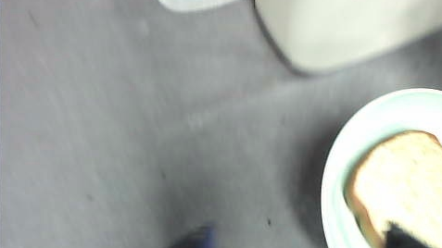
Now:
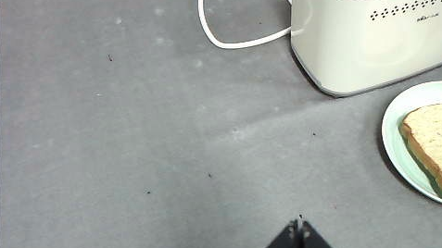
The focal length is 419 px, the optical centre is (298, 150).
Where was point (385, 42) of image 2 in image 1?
[368, 17]
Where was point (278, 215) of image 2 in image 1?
[243, 221]
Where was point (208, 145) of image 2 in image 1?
[159, 136]
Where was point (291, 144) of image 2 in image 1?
[257, 134]
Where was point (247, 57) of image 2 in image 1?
[203, 20]
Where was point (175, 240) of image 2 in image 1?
out of view
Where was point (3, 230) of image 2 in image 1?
out of view
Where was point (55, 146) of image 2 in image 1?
out of view
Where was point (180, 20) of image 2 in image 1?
out of view
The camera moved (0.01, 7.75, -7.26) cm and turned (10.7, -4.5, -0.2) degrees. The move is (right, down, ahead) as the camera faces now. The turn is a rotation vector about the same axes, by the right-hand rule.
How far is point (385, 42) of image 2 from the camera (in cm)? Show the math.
In image 1: (368, 17)
Lens distortion: small
Corrected for the turn = (368, 17) rotated by (-10.7, 4.5, 0.2) degrees = (399, 98)
Shift in y = 98 - 42 = 56 px
Pixels from centre = 98 - 150 = -52 px
Depth = (focal length × move down - pixels from centre × move ahead) / shift = (419 × 7.75 - (-52) × (-7.26)) / 56 = (3247.25 - 377.52) / 56 = 2869.73 / 56 = 51.2 cm
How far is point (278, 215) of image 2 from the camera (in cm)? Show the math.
In image 1: (243, 221)
Lens distortion: small
Corrected for the turn = (243, 221) rotated by (-10.7, 4.5, 0.2) degrees = (274, 304)
Shift in y = 304 - 215 = 89 px
Pixels from centre = 304 - 150 = 154 px
Depth = (focal length × move down - pixels from centre × move ahead) / shift = (419 × 7.75 - 154 × (-7.26)) / 89 = (3247.25 - (-1118.04)) / 89 = 4365.29 / 89 = 49.0 cm
